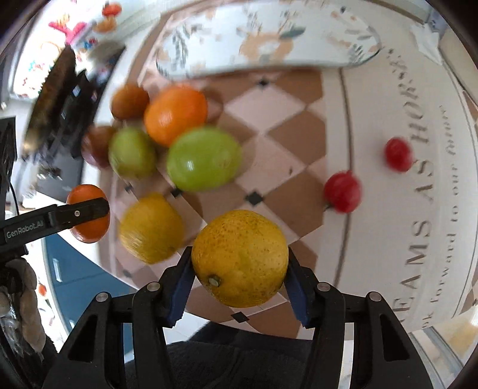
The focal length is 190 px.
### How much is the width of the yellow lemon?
~2.0 in

